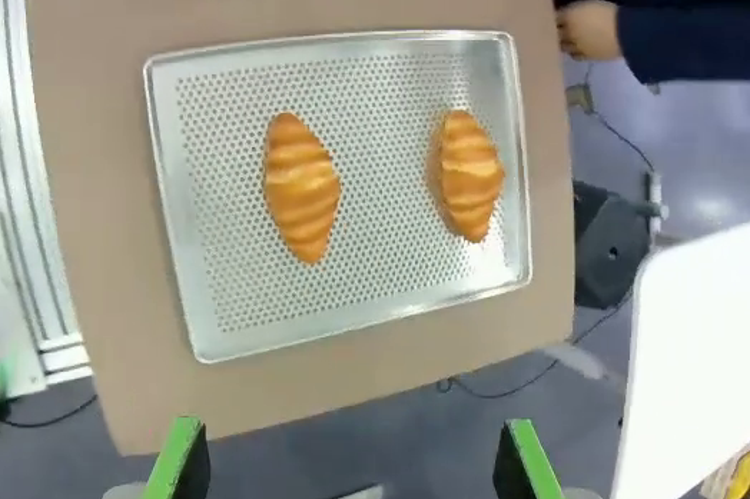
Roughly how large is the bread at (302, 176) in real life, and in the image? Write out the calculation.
Actual span ≈ 13.4 cm
Edges: (302, 120), (302, 259)
Apparent span = 259 - 120 = 139 px
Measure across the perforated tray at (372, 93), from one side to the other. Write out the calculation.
Actual span ≈ 31.0 cm
Edges: (325, 36), (364, 325)
Apparent span = √((364 - 325)² + (325 - 36)²) = 292 px
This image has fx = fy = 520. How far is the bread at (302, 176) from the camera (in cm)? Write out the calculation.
Depth = focal length · actual span / apparent span = 520 · 13.4 / 139 = 50.1 cm
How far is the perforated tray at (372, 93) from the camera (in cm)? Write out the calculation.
Depth = focal length · actual span / apparent span = 520 · 31.0 / 292 = 55.2 cm
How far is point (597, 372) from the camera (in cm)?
98.7
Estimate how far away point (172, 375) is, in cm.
51.3
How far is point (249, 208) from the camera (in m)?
0.500
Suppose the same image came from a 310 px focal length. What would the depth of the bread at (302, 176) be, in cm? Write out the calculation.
Depth = focal length · actual span / apparent span = 310 · 13.4 / 139 = 29.9 cm
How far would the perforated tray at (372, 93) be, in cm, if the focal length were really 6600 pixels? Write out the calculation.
Depth = focal length · actual span / apparent span = 6600 · 31.0 / 292 = 700.7 cm
